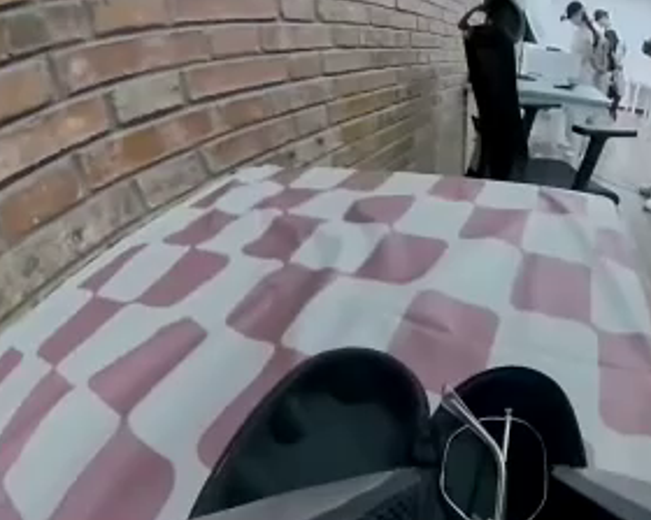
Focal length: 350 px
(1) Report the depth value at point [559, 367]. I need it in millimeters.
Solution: About 169 mm.
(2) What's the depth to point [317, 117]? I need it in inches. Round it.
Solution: About 32 in.
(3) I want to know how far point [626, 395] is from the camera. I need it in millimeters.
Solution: About 138 mm.
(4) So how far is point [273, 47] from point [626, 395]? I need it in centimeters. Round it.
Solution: About 76 cm.
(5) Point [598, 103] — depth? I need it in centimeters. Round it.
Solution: About 132 cm.
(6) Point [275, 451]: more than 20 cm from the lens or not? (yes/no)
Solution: No.
